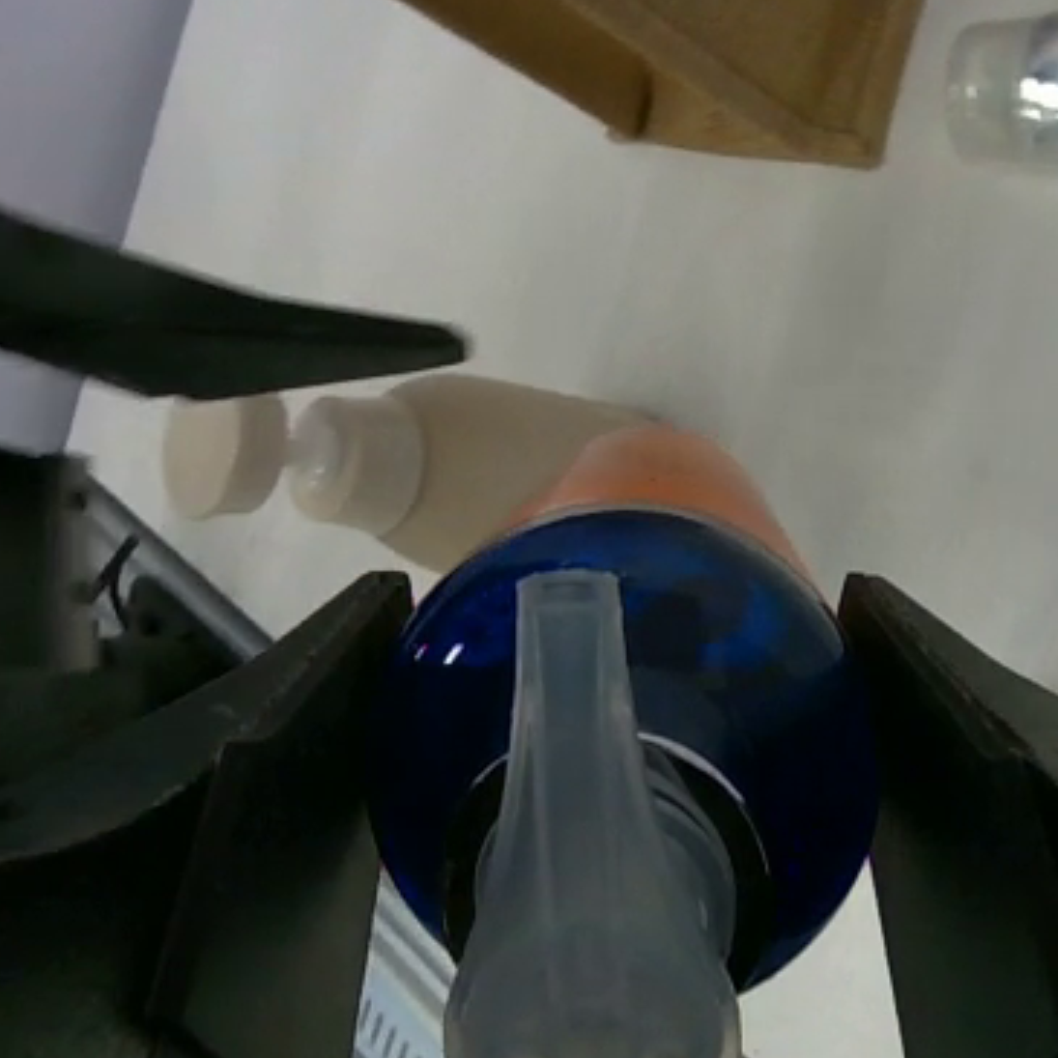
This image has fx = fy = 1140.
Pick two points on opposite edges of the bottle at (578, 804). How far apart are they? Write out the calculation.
Real size: about 5.0 cm
Edges: (387, 865), (868, 712)
Apparent size = sqrt((868 - 387)^2 + (865 - 712)^2) = 505 px
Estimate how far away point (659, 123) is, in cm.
50.2
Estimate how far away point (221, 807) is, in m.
0.08
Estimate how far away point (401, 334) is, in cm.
22.9
